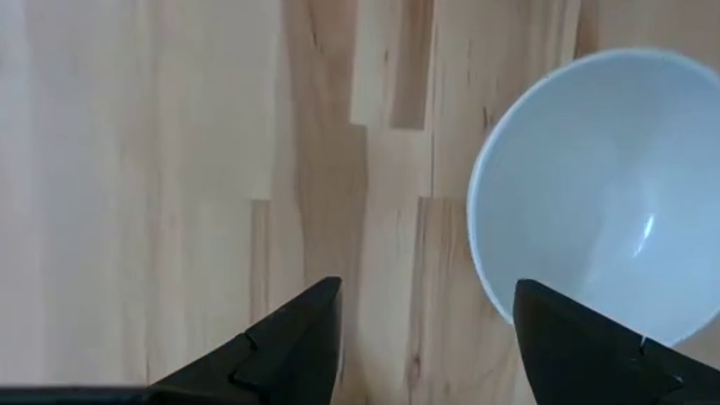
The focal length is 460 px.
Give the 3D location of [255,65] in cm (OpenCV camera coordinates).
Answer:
(-5.8, -7.8, 26.6)

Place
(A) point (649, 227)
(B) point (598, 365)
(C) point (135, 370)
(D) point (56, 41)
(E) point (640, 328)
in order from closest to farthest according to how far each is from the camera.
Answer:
(B) point (598, 365) → (E) point (640, 328) → (A) point (649, 227) → (D) point (56, 41) → (C) point (135, 370)

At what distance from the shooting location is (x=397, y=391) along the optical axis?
29.0cm

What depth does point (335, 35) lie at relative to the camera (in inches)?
10.40

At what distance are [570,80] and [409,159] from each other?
101 millimetres

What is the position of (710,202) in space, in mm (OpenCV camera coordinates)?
(177, 0, 214)

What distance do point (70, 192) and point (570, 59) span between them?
0.30 m

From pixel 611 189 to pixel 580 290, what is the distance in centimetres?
6.2

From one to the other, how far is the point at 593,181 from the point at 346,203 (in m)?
0.15

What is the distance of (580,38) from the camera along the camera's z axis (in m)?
0.27

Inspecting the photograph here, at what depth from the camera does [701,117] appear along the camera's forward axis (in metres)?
0.21

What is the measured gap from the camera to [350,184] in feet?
0.90

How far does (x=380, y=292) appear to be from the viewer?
11.12 inches

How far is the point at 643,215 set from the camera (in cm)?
23.9

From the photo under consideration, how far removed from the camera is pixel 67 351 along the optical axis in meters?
0.28

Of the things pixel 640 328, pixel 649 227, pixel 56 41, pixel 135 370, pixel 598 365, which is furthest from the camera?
pixel 135 370

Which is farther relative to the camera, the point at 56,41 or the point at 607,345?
the point at 56,41

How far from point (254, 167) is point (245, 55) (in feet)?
0.21

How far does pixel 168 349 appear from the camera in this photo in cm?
28.5

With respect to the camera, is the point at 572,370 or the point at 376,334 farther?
the point at 376,334

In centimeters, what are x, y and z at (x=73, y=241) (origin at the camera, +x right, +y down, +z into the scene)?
(-16.7, 2.3, 27.6)

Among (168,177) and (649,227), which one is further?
(168,177)

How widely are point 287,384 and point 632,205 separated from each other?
245 mm
